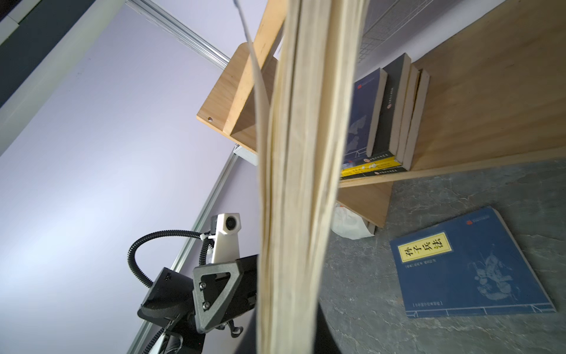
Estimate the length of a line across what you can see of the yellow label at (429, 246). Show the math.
Real size ≈ 8.8 cm
Opposite edges: (400, 255), (448, 241)
Size in pixels = √((448 - 400)² + (255 - 241)²) = 50 px
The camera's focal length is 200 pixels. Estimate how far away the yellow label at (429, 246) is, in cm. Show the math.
Depth = focal length · real size / size in pixels = 200 · 8.8 / 50 = 35.2 cm
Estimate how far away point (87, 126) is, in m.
0.62
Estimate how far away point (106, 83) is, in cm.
64.8
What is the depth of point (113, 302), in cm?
59.9
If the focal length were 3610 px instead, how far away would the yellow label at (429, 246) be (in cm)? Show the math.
Depth = focal length · real size / size in pixels = 3610 · 8.8 / 50 = 635.4 cm
